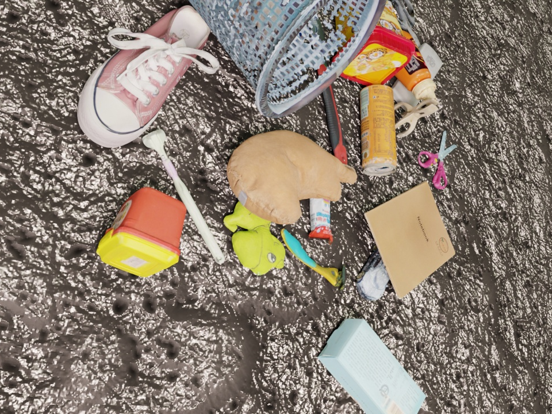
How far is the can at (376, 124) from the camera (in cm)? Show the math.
Edges: (376, 84), (378, 176)
True size across the line of sight ≈ 15.5 cm
Size in the image = √((378 − 376)² + (176 − 84)²) = 92 px
Focal length ≈ 530 px
Depth = focal length × true size ÷ size in the image = 530 × 15.5 ÷ 92 = 89.3 cm
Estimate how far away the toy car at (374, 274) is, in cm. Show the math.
Edges: (381, 257), (359, 293)
True size across the line of sight ≈ 6.9 cm
Size in the image = √((381 − 359)² + (293 − 257)²) = 42 px
Depth = focal length × true size ÷ size in the image = 530 × 6.9 ÷ 42 = 87.1 cm
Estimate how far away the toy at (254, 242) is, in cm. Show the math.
Edges: (238, 201), (275, 268)
True size across the line of sight ≈ 10.4 cm
Size in the image = √((275 − 238)² + (268 − 201)²) = 77 px
Depth = focal length × true size ÷ size in the image = 530 × 10.4 ÷ 77 = 71.6 cm
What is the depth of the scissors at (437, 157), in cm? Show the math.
Edges: (419, 152), (445, 187)
True size across the line of sight ≈ 8.4 cm
Size in the image = √((445 − 419)² + (187 − 152)²) = 44 px
Depth = focal length × true size ÷ size in the image = 530 × 8.4 ÷ 44 = 101.2 cm
